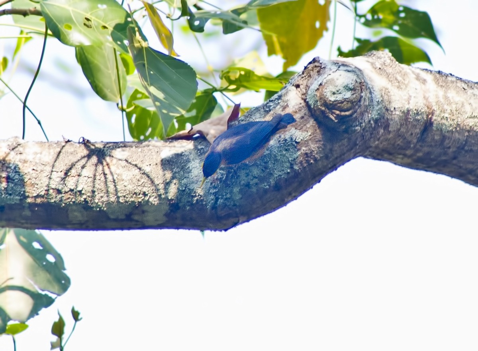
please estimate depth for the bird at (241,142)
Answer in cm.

80.5 cm

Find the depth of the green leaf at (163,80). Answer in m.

0.825 m

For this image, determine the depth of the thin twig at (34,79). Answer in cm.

92.0 cm

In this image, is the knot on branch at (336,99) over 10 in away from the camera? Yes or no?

yes

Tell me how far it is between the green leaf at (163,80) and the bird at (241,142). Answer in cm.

11.8 cm

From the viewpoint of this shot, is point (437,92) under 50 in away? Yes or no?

yes

